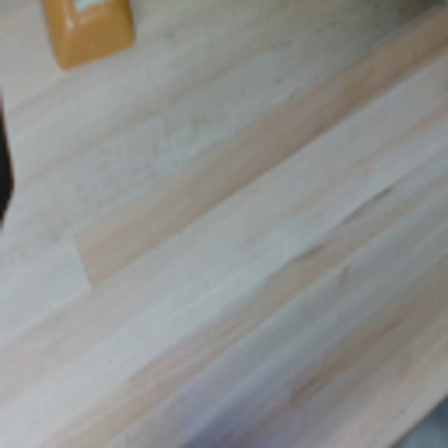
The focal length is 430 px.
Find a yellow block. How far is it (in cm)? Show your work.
Position in the image: (92, 26)
Edge pixels: (52, 35), (131, 22)
Apparent span = √((131 - 52)² + (35 - 22)²) = 80 px
True span ≈ 4.4 cm
Distance = focal length × true span / apparent span = 430 × 4.4 / 80 = 23.7 cm
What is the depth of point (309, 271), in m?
0.409
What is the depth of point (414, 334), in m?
0.511
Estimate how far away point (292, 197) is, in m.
0.375
